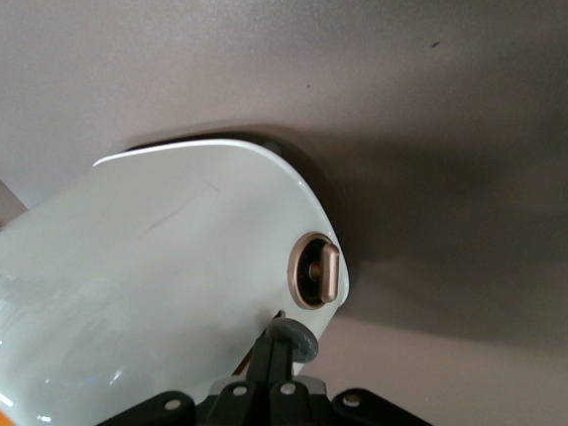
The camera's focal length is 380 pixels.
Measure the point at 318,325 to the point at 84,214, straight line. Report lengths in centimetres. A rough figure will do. A string stretched from the point at 318,325 to the point at 84,214 would measure 13 centimetres.
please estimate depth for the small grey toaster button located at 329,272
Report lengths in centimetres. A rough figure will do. The small grey toaster button located at 329,272 sits 19 centimetres from the camera.
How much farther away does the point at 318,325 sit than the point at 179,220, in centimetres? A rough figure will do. The point at 318,325 is more remote from the camera than the point at 179,220 by 3 centimetres.
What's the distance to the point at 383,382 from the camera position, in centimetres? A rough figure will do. From the lens, the point at 383,382 is about 32 centimetres away.
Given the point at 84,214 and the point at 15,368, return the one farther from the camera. Between the point at 15,368 and the point at 84,214, the one that lies farther from the camera is the point at 84,214.
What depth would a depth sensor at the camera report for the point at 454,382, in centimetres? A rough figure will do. The range from the camera to the point at 454,382 is 26 centimetres.
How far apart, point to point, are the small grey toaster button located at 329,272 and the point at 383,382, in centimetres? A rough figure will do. Measured point to point, the small grey toaster button located at 329,272 and the point at 383,382 are 18 centimetres apart.
